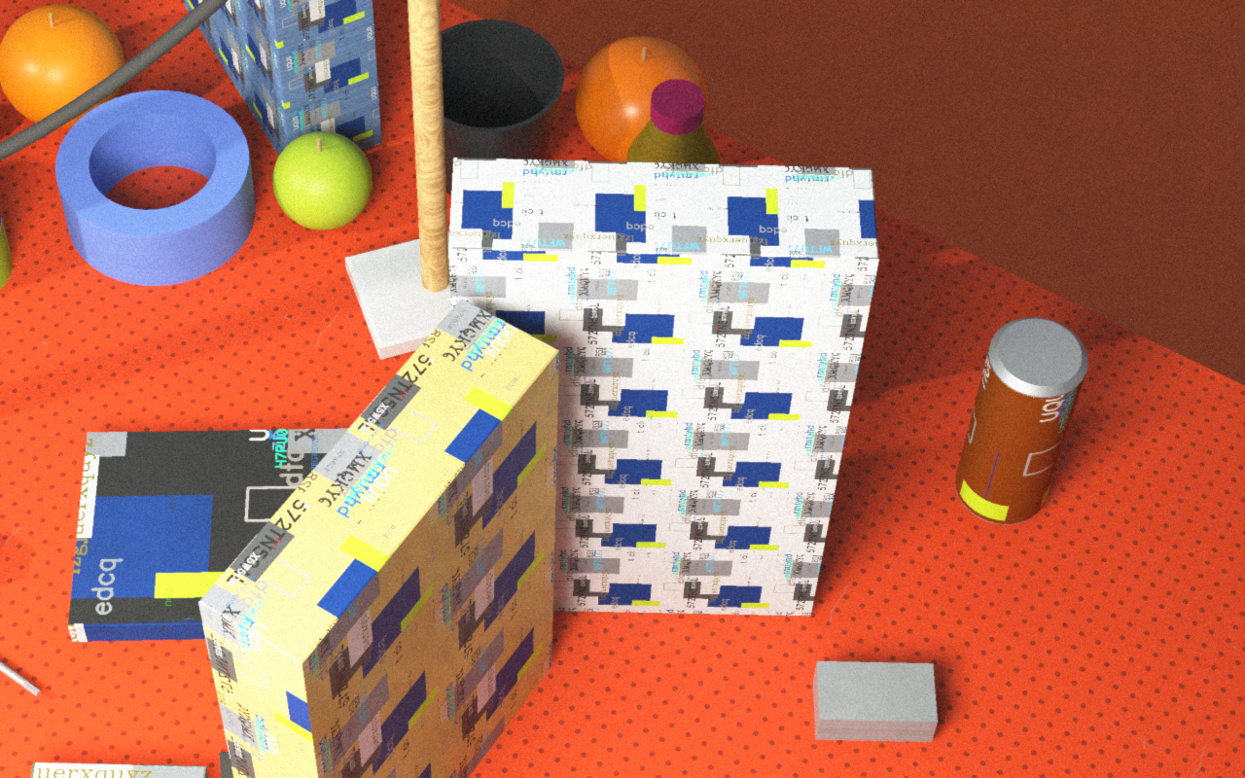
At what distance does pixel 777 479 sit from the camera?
4.144 feet

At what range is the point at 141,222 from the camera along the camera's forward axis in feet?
4.791

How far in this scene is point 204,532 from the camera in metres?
1.372

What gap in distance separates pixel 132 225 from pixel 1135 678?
634 mm

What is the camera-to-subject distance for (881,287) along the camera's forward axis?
1513 millimetres

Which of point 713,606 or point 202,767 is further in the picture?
point 713,606

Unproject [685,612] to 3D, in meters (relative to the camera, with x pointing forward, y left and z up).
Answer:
(1.371, -0.035, -0.124)

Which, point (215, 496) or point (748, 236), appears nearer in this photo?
point (748, 236)

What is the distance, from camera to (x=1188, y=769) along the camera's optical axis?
1.327 meters

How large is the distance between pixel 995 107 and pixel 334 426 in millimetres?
1487

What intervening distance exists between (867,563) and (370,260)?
353mm

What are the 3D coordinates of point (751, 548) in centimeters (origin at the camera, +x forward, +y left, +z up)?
(131.7, -6.9, -8.5)

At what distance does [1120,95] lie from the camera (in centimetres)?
278.0

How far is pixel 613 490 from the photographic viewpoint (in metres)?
1.272

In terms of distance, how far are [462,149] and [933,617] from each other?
0.395 m

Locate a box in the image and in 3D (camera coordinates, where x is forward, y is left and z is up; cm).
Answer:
(402,574), at (107.1, 9.5, -8.0)

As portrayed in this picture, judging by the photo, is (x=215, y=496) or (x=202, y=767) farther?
(x=215, y=496)

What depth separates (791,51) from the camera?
9.195 ft
